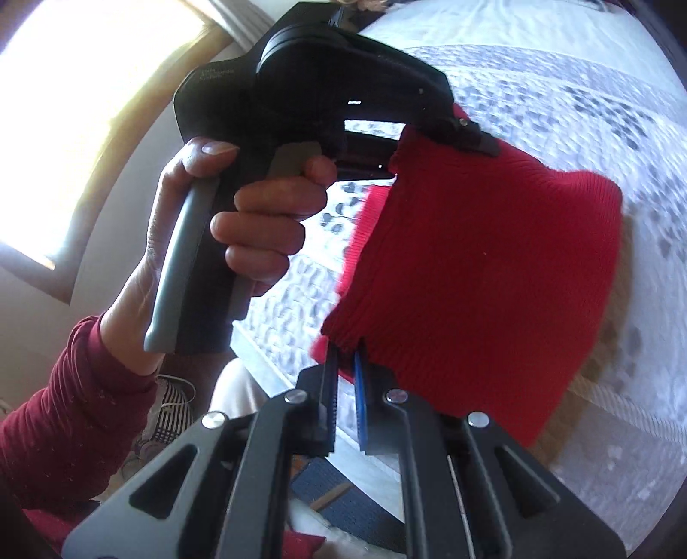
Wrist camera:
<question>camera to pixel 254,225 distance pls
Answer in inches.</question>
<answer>4.1</answer>
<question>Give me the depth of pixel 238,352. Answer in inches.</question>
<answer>16.3</answer>
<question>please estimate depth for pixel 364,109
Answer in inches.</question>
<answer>4.4</answer>
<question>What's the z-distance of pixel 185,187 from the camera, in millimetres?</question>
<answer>106</answer>
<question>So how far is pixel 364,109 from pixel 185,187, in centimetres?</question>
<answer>9.7</answer>
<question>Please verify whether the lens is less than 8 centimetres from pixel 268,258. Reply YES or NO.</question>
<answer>NO</answer>
